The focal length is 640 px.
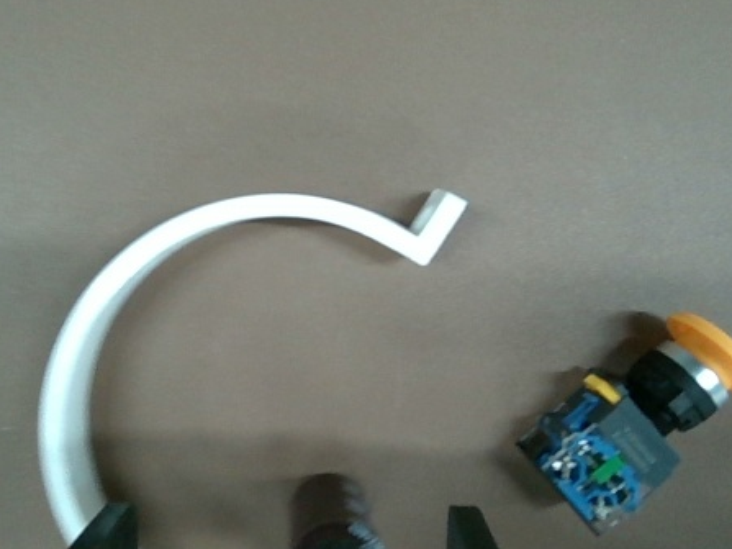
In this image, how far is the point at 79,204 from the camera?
8.57 inches

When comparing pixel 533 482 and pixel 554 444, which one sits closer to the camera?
pixel 554 444

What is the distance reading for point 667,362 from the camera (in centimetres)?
22.0

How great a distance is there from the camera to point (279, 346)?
0.744 feet

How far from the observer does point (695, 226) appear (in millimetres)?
244

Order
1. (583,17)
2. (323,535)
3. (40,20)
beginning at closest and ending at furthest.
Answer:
1. (323,535)
2. (40,20)
3. (583,17)

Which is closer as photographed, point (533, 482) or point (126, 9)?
point (126, 9)

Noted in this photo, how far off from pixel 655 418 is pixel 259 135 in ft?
0.55

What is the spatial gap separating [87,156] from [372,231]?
0.10 meters

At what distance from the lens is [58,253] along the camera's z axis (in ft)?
0.71

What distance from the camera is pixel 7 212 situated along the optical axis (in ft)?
0.70

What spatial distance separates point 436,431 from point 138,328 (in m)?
0.12

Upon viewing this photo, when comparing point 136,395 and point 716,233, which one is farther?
point 716,233

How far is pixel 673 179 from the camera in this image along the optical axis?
9.53 inches

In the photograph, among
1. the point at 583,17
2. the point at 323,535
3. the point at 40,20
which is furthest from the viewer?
the point at 583,17

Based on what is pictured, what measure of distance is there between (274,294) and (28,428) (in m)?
0.10

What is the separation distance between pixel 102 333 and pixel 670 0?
234 millimetres

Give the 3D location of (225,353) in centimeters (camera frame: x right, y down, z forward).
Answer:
(-5.1, 2.8, 22.5)

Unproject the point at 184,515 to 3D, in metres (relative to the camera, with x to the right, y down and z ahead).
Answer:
(-0.067, 0.088, 0.224)

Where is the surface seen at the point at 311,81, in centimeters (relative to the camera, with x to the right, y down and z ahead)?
(-1.9, -6.7, 22.6)

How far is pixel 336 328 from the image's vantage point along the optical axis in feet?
0.75

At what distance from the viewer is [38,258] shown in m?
0.22

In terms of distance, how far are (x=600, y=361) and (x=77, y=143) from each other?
20.5cm
